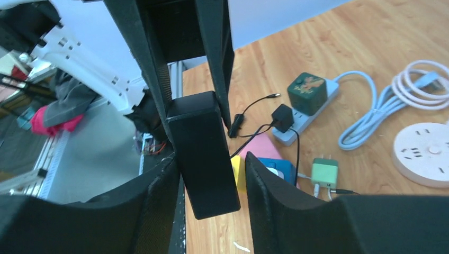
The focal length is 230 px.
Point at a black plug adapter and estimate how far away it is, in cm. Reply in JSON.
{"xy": [283, 114], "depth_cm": 43.1}
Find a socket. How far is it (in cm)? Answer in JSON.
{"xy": [286, 137], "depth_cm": 45.7}
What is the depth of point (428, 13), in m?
0.522
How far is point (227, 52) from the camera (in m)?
0.177
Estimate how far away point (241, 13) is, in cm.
68.3
